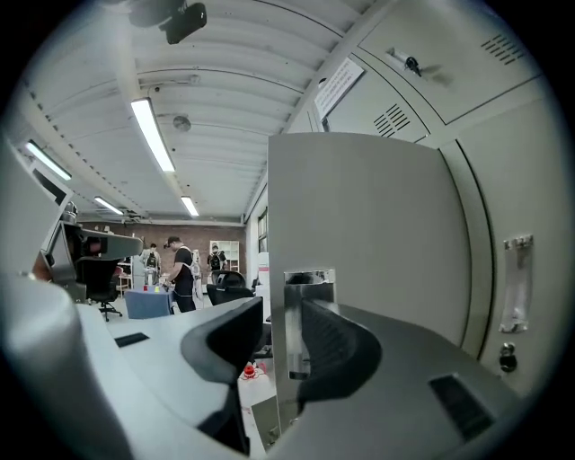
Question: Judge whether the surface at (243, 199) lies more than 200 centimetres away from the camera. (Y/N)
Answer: Y.

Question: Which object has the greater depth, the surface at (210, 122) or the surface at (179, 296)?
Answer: The surface at (179, 296).

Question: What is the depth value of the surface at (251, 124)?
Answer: 144 centimetres.

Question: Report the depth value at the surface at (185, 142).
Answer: 149 centimetres.

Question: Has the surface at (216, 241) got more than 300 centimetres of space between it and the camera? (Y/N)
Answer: Y.

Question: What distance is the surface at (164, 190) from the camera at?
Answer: 254 centimetres.

